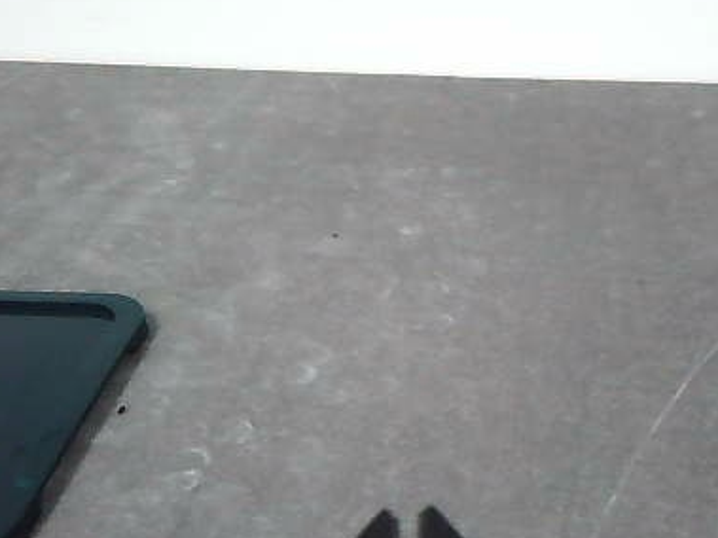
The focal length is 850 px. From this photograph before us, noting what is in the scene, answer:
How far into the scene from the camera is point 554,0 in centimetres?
66.7

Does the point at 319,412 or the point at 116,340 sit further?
the point at 116,340

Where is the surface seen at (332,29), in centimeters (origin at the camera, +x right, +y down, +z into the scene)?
(-2.0, -19.0, 70.1)

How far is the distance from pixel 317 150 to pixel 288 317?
0.20 m

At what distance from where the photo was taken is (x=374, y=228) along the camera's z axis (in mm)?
468

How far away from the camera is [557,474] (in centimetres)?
29.4

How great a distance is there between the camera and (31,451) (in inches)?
12.11

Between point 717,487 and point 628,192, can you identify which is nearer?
point 717,487

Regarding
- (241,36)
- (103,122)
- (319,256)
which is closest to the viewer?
(319,256)

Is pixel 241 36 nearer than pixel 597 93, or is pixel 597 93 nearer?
pixel 597 93

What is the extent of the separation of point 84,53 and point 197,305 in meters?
0.42

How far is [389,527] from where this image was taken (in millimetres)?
113

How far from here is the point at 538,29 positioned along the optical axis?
67.8 cm

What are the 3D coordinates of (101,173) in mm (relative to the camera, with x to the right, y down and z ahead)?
(-158, -58, 541)

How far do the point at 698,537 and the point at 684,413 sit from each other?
66mm

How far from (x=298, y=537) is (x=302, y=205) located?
0.834 feet

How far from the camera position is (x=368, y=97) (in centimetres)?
66.0

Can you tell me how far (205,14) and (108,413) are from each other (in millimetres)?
459

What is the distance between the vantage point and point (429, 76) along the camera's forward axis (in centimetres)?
70.2

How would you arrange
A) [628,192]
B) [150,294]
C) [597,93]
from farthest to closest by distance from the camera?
[597,93], [628,192], [150,294]

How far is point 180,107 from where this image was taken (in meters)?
0.65

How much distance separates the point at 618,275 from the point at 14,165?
0.37m

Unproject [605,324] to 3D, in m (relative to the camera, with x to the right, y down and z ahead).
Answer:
(0.111, 0.025, 0.379)
